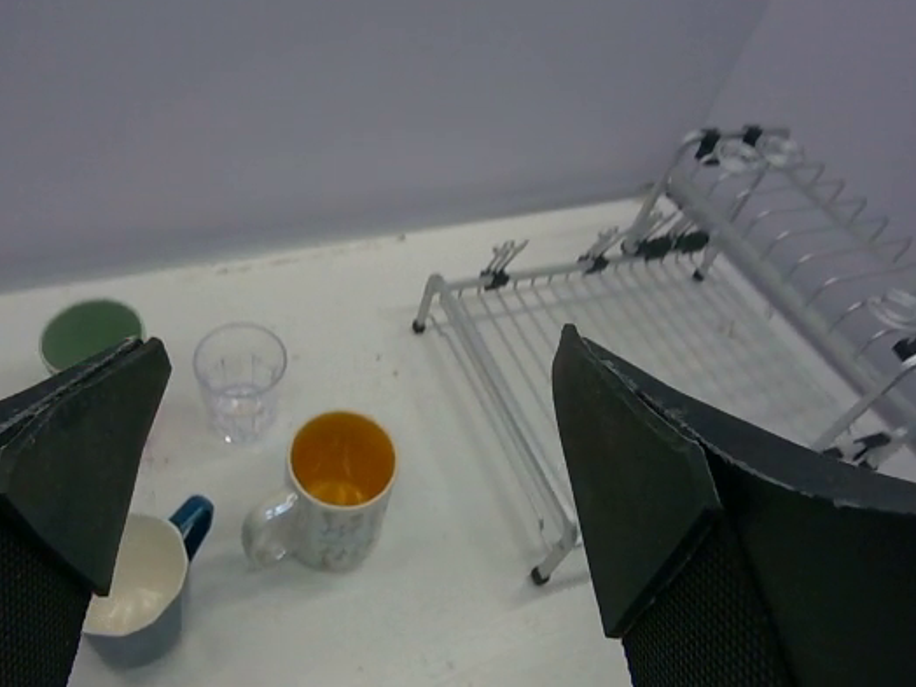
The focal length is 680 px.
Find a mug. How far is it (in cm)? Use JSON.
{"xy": [326, 516], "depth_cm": 50.7}
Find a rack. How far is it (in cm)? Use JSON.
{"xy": [825, 285], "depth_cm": 87.2}
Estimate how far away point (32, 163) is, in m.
0.680
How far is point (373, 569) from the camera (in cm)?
58.4
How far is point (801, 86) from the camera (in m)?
0.873
